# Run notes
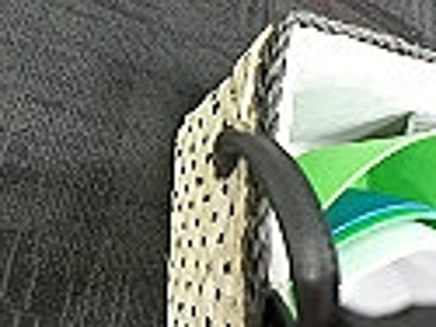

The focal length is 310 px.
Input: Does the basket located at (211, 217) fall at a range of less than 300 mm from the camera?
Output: Yes.
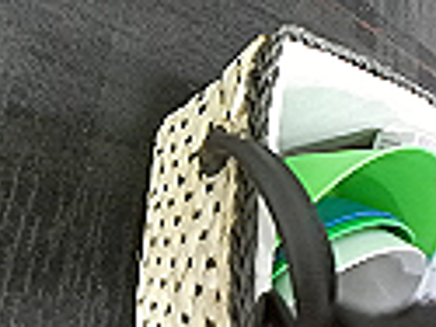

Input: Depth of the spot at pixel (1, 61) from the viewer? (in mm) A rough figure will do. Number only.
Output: 319
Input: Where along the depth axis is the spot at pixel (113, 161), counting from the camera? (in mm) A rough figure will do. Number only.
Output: 363
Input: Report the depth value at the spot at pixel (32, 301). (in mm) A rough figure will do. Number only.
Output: 310
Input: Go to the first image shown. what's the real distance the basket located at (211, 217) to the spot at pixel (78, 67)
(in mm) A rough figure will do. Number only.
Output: 198
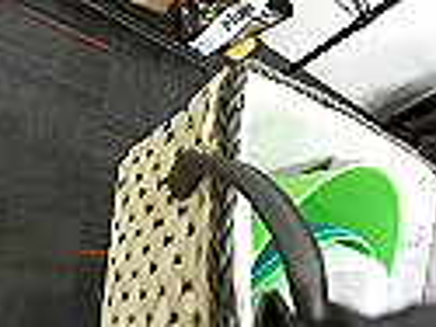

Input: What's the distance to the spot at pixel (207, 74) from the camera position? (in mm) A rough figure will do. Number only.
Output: 1247
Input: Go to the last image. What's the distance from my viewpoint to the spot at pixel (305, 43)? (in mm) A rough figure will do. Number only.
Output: 1439
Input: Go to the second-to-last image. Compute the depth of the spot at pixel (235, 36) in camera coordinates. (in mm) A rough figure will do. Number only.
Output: 470
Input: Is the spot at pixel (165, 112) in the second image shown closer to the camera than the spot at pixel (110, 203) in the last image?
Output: Yes.
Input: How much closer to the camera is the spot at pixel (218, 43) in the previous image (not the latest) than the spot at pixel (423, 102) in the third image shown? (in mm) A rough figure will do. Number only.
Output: 1050
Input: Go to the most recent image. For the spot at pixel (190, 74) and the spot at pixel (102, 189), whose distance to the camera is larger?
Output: spot at pixel (190, 74)
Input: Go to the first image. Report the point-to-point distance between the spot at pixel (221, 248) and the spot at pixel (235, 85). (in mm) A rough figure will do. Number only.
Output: 98
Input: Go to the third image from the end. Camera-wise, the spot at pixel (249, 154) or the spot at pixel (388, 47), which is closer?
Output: spot at pixel (249, 154)
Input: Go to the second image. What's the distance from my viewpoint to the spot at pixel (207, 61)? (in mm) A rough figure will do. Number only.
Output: 441
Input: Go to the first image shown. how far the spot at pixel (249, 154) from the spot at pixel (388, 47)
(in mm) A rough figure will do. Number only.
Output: 153
